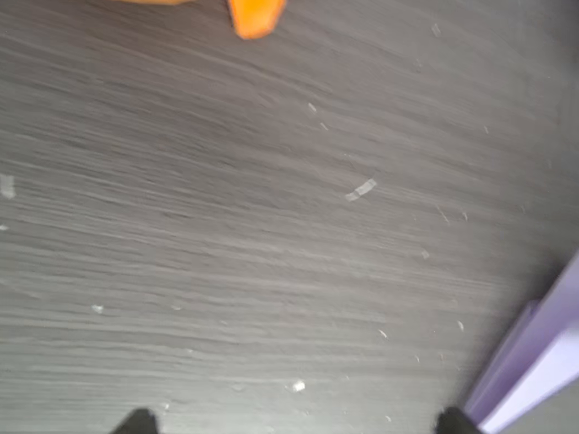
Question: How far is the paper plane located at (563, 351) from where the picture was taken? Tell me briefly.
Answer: Close to 0.251 meters.

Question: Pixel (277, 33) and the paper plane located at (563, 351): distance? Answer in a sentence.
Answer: My estimate is 0.273 meters.

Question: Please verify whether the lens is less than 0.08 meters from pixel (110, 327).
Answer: no

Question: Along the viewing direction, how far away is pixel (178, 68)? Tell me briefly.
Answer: Looks like 0.202 meters.

